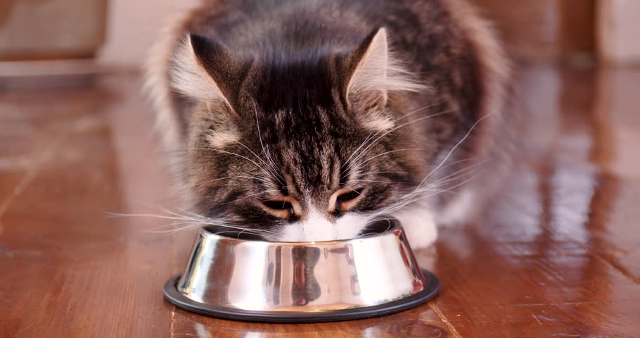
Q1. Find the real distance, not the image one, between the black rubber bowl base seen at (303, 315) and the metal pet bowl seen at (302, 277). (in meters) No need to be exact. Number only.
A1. 0.02

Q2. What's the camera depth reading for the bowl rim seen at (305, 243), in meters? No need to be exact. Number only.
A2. 0.69

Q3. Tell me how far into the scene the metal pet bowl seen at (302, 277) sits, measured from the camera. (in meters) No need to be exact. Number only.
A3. 0.69

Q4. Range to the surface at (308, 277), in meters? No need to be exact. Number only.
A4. 0.69

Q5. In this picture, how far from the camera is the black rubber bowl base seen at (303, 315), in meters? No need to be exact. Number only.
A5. 0.69

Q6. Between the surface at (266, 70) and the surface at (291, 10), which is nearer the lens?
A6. surface at (266, 70)

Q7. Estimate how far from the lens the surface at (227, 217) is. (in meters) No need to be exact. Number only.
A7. 0.76

